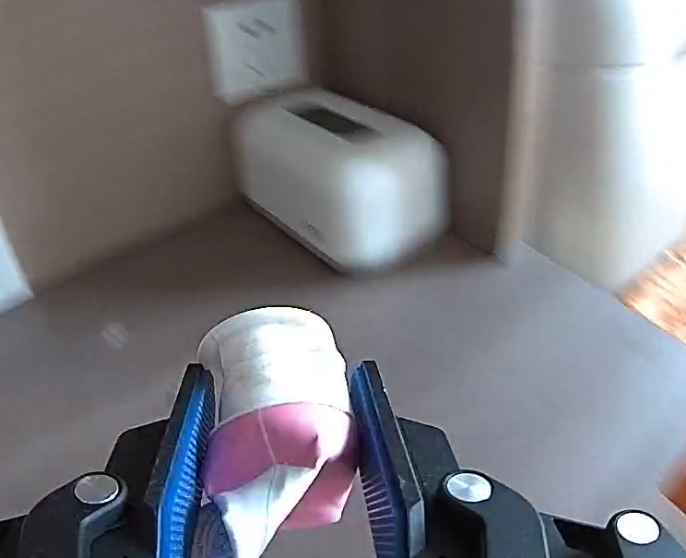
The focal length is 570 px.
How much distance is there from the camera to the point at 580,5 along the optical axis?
50.1 centimetres

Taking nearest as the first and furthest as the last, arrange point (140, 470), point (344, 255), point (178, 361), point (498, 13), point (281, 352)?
point (140, 470) < point (281, 352) < point (498, 13) < point (178, 361) < point (344, 255)

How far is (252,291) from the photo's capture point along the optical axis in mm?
426

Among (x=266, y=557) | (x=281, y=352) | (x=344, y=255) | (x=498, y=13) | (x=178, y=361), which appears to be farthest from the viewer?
(x=344, y=255)

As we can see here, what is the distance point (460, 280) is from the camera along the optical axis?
1.390 ft

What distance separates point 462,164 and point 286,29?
0.659 feet

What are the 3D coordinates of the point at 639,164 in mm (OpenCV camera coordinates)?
(358, -130, 603)

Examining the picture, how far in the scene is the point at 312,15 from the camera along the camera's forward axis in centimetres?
48.0

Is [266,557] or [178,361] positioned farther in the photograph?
[178,361]

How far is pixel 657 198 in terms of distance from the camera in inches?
25.80

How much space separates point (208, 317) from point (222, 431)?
319mm

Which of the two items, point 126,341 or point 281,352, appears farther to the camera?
point 126,341

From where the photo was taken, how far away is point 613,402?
32.4 cm

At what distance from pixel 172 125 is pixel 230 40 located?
0.294 ft

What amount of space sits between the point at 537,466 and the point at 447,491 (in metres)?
0.25

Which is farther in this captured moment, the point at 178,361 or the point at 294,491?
the point at 178,361

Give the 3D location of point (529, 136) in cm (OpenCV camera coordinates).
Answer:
(13.7, -10.1, 38.8)

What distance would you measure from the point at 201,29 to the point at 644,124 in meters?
0.50

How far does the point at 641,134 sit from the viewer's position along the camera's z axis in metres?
0.59

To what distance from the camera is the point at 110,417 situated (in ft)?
1.09

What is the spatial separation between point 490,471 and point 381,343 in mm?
119

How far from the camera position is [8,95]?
1.163 ft

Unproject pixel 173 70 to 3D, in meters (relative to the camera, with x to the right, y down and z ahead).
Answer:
(-0.138, -0.172, 0.431)
